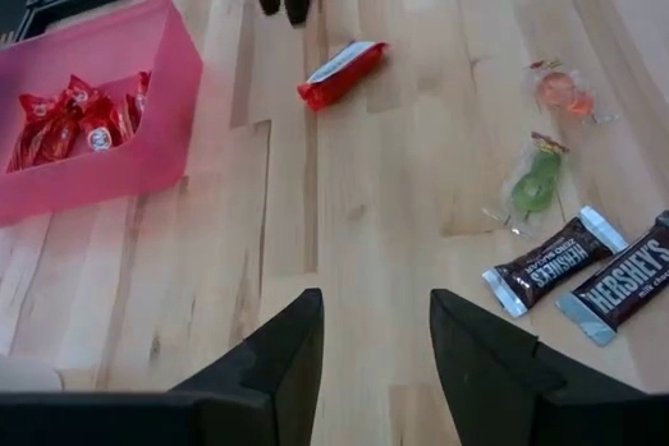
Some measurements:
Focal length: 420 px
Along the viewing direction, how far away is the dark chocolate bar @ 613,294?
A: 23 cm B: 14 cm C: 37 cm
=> A
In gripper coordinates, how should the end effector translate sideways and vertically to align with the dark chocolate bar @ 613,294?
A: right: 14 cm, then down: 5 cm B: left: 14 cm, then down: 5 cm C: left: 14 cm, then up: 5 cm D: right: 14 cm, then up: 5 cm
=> A
